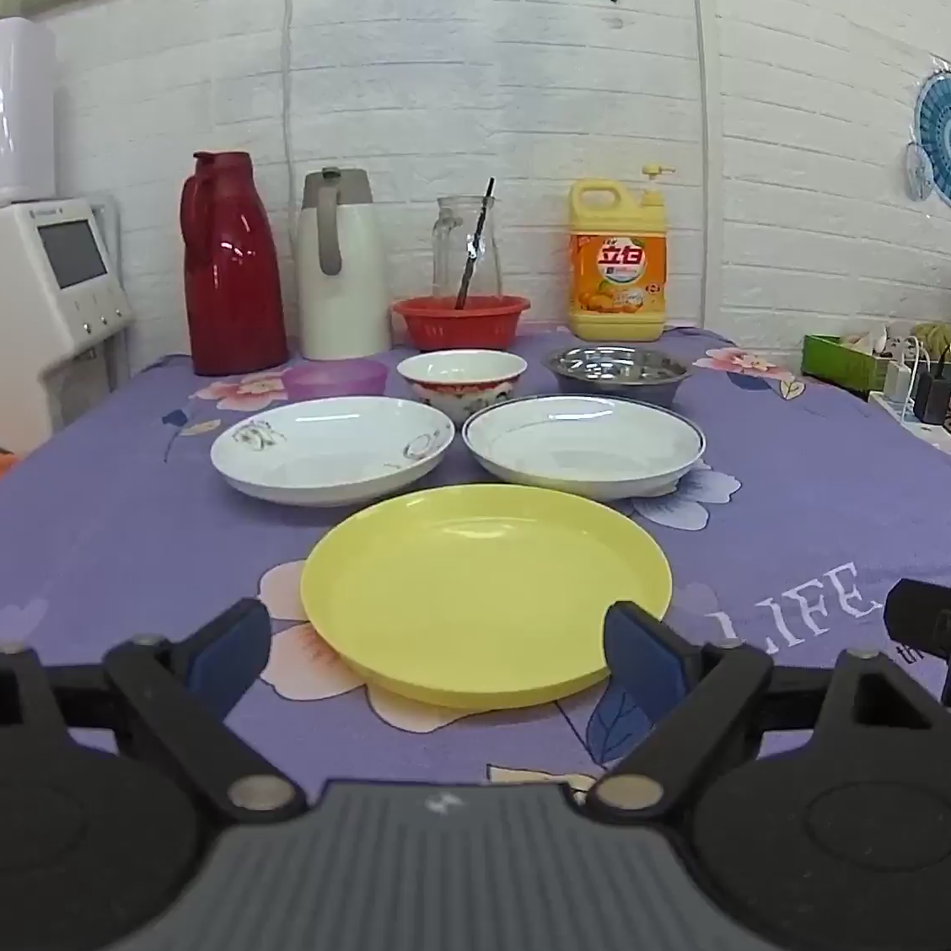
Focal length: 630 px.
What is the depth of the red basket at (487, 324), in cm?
82.9
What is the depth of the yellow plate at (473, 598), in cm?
30.3
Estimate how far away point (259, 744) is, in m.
0.222
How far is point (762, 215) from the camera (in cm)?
94.3
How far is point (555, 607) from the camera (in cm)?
30.3
